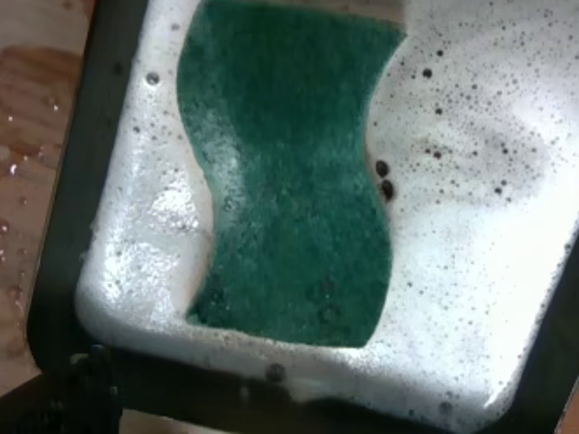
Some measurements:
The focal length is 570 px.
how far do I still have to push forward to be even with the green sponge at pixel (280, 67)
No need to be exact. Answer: 108 millimeters.
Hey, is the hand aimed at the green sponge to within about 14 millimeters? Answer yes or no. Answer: No.
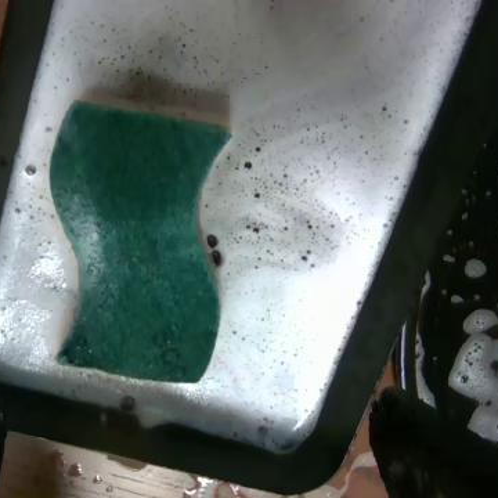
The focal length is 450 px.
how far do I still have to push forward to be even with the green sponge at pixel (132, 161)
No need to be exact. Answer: 108 millimeters.
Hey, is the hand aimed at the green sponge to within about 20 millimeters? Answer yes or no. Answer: No.
